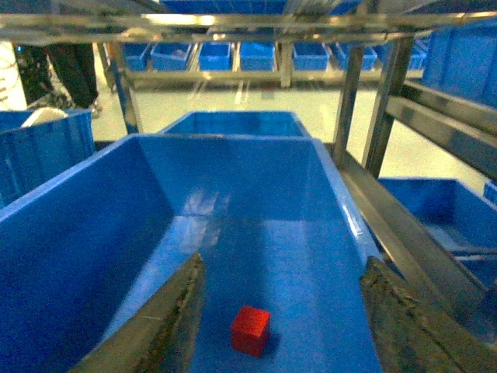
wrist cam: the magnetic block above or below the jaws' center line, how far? 221 mm down
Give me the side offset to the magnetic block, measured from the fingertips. 18 mm to the left
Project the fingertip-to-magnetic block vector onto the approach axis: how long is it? 137 mm
